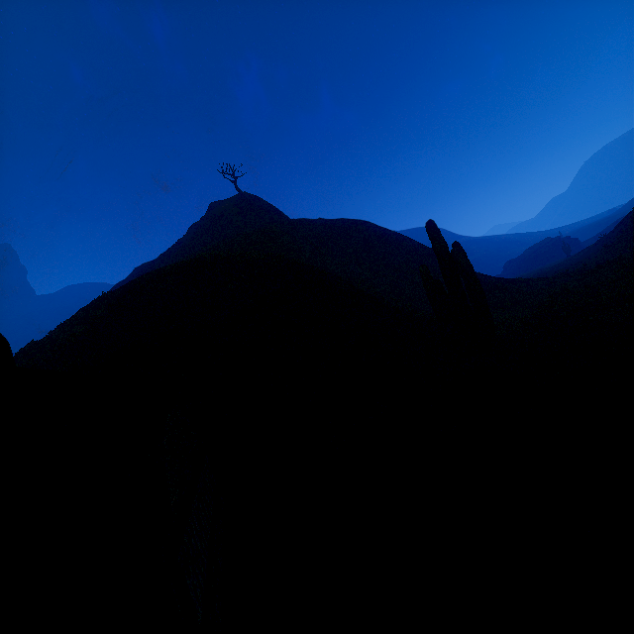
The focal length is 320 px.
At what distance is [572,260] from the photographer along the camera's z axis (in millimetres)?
38531

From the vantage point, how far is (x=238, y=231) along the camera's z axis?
29.3 metres

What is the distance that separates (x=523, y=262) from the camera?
227 ft

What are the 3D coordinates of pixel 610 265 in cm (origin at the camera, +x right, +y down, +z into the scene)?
(1590, -276, 1716)

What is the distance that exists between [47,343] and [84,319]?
4.82 meters

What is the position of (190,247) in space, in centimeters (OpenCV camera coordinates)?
(-1275, -705, 3200)

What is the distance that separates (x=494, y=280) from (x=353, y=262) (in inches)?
429

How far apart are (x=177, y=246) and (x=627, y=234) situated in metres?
42.6

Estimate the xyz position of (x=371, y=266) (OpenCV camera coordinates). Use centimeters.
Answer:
(454, -413, 2619)

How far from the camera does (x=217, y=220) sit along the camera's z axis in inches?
1342

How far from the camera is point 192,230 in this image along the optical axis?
38.0 metres

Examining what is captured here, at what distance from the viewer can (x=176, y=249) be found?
35.7 metres

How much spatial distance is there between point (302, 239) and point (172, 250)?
19.5 meters

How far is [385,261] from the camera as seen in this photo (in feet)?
87.4

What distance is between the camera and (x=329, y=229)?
2778cm

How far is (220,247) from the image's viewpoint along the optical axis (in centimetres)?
2034

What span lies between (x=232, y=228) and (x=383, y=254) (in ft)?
47.7
